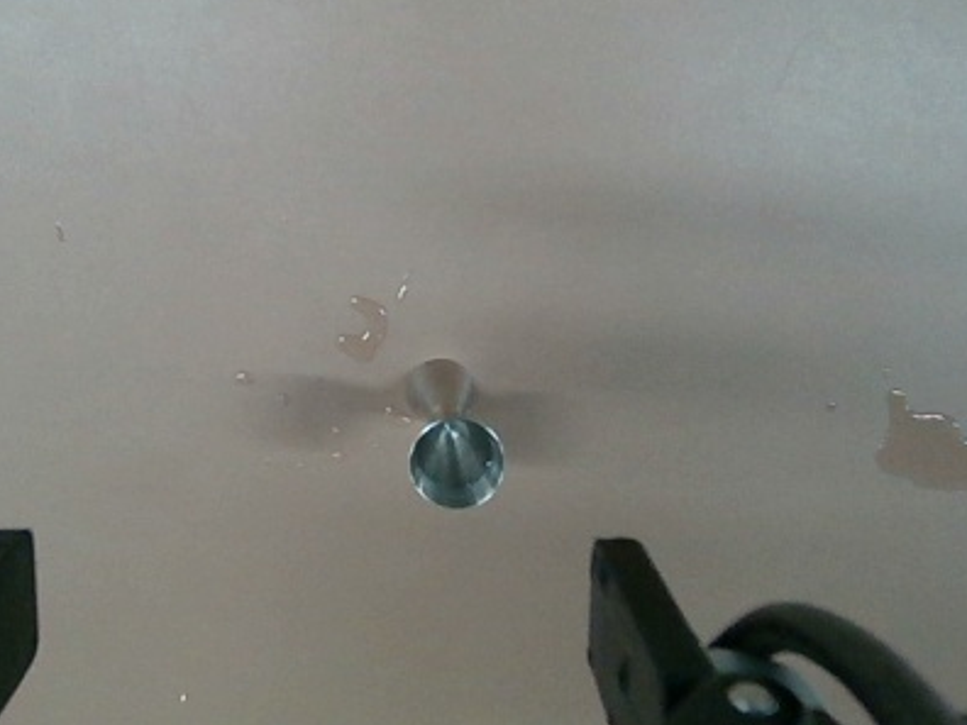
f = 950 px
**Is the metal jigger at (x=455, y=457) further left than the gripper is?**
no

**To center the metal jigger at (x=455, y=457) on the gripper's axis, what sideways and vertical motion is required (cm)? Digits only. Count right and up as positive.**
(5.2, -8.4)

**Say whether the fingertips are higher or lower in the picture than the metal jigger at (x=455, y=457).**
lower

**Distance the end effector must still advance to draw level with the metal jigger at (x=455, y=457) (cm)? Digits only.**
31.6

